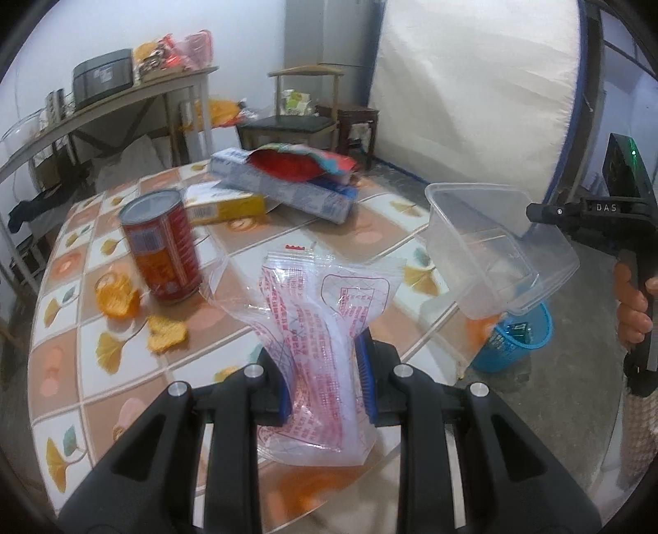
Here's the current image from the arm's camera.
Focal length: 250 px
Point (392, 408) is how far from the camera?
That's 6.8 cm.

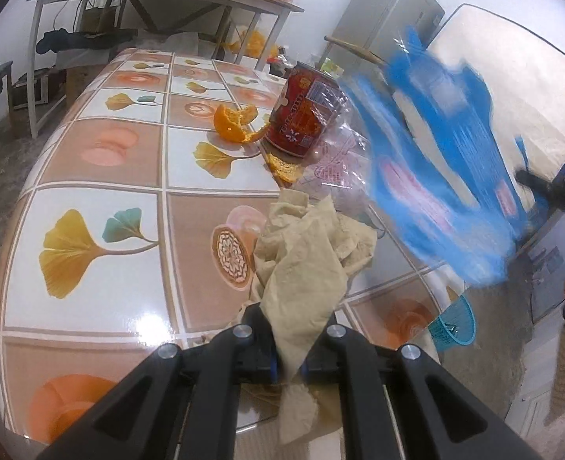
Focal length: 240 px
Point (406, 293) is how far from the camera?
That's 17.5 cm.

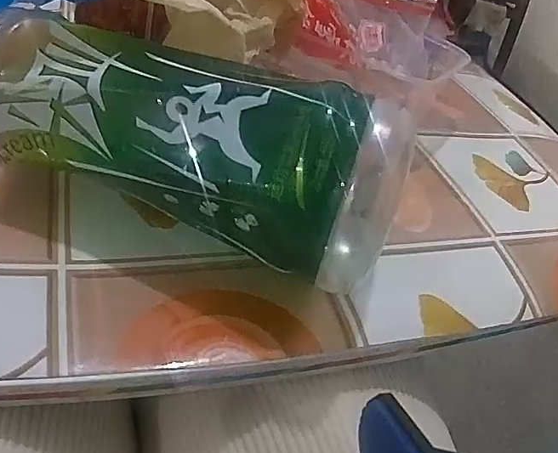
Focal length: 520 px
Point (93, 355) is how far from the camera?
That's 15.4 cm.

